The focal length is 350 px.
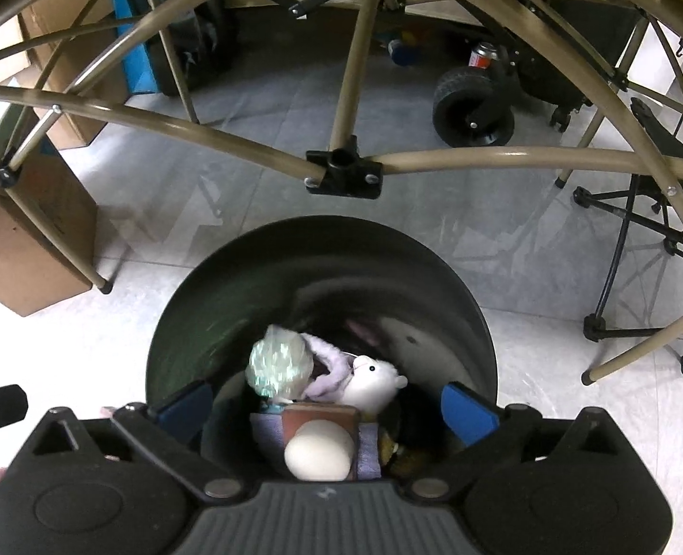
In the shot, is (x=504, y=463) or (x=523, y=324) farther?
(x=523, y=324)

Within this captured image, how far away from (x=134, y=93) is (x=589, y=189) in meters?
1.252

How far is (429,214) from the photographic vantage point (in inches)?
23.56

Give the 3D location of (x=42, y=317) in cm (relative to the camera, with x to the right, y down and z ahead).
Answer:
(-57.1, 6.6, 49.4)

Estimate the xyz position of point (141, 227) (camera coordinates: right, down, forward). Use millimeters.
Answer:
(-375, -100, 586)

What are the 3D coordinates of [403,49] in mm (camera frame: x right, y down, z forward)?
(177, -640, 832)

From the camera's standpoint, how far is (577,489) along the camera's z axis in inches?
1.81

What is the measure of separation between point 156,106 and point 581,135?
3.822 ft

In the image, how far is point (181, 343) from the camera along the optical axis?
0.230 meters

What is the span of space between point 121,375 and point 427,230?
21.65 inches

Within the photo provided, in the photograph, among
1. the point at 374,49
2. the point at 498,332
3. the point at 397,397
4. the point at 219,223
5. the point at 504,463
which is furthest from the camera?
the point at 374,49

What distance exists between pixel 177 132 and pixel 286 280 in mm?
153

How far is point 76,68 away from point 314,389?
922 mm

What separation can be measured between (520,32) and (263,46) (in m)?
1.088

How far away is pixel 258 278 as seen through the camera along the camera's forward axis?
0.278 meters

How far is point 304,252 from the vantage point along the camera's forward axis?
276mm

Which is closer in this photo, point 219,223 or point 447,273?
point 447,273

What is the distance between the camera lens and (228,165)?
656 millimetres

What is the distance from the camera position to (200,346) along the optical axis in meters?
0.257

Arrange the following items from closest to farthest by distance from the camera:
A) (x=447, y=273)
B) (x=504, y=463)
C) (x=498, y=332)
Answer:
1. (x=504, y=463)
2. (x=447, y=273)
3. (x=498, y=332)

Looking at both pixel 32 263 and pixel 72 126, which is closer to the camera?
pixel 32 263

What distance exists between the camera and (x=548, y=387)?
45.3 centimetres

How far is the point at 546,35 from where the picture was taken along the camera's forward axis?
0.329 ft
